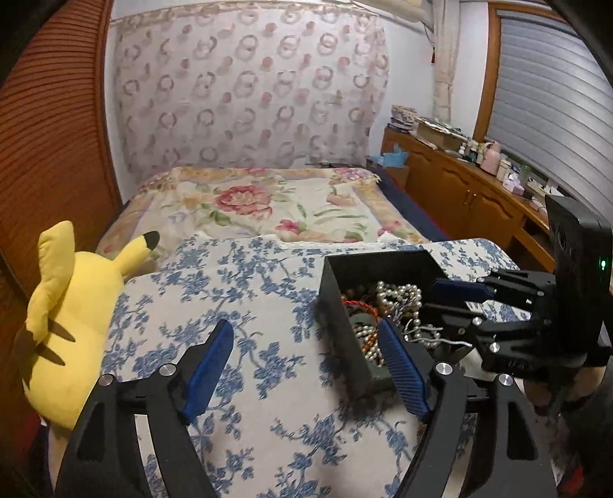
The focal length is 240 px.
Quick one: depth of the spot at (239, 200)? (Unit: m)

0.99m

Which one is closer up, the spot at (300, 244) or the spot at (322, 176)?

The spot at (300, 244)

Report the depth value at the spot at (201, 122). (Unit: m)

1.49m

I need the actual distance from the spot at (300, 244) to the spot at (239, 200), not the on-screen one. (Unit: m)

0.43m

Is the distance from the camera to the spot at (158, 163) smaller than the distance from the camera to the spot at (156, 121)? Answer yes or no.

No

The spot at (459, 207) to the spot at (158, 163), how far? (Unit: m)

2.33m

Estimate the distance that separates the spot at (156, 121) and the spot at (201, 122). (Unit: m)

0.39m

